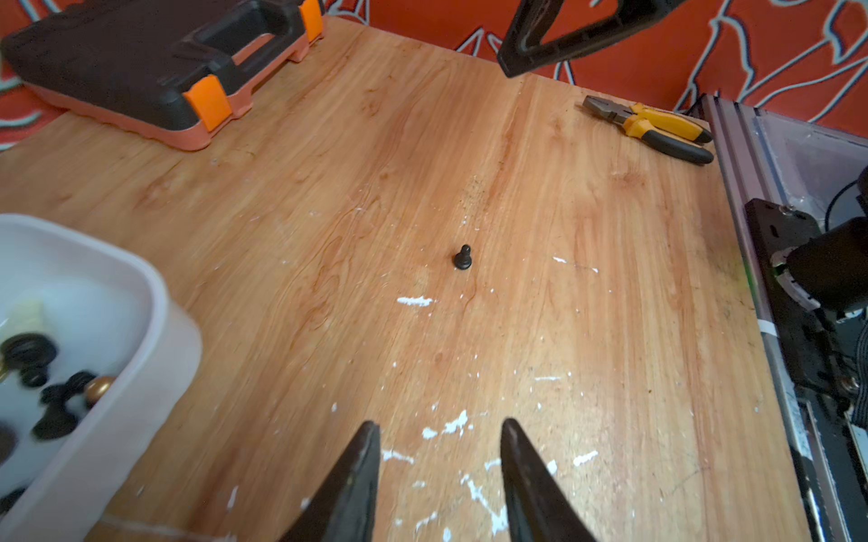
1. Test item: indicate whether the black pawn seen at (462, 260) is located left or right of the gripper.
right
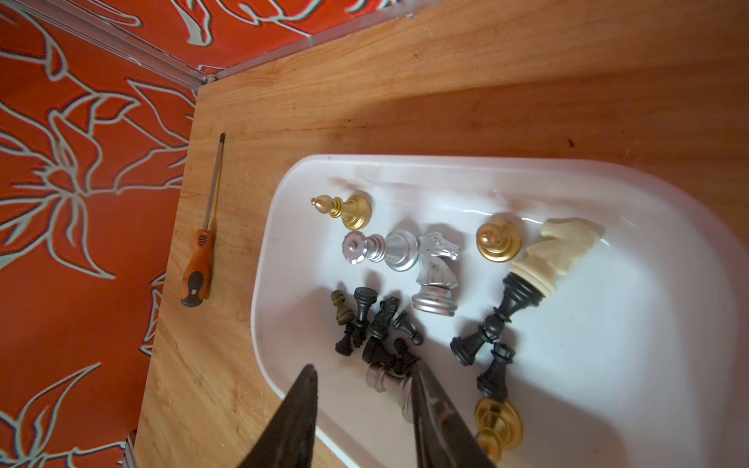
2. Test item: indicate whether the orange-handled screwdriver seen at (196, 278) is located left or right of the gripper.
left
